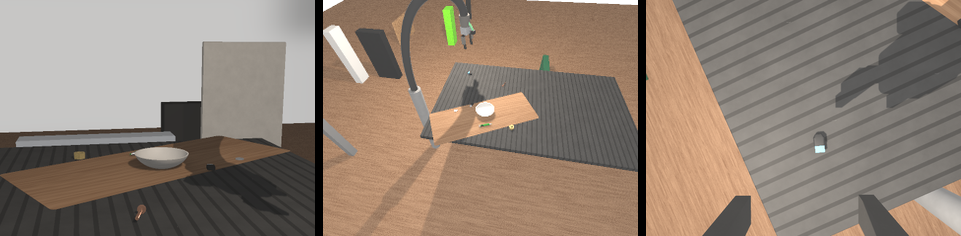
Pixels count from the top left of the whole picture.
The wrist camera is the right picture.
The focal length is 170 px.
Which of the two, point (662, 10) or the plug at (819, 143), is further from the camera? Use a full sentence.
Between point (662, 10) and the plug at (819, 143), the object deeper in the scene is point (662, 10).
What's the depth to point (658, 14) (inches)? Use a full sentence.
In camera coordinates, point (658, 14) has a depth of 44.7 in.
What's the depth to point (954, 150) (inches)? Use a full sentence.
The distance from the camera to point (954, 150) is 12.5 in.
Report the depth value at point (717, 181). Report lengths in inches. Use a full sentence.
From where the picture was taken, point (717, 181) is about 43.2 in away.
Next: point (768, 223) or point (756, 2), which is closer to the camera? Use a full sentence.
Between point (768, 223) and point (756, 2), the one that comes first in depth is point (756, 2).
